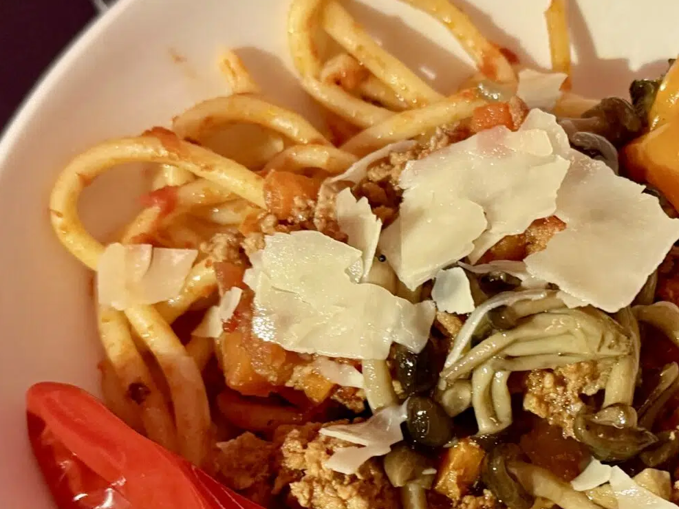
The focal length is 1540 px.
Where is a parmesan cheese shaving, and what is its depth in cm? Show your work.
Location: (470, 199)
Endpoints: (386, 256), (552, 143)
Apparent size = sqrt((552 - 386)^2 + (256 - 143)^2) = 201 px
Actual size: about 3.4 cm
Depth = focal length * actual size / apparent size = 1540 * 3.4 / 201 = 26.0 cm
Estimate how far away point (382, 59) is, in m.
0.308
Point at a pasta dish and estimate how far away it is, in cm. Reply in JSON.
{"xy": [458, 369], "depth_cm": 26.6}
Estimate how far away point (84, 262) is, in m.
0.281
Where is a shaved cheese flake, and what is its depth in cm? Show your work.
Location: (327, 301)
Endpoints: (250, 268), (424, 342)
Apparent size = sqrt((424 - 250)^2 + (342 - 268)^2) = 189 px
Actual size: about 3.2 cm
Depth = focal length * actual size / apparent size = 1540 * 3.2 / 189 = 26.1 cm
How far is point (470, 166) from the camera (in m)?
0.267
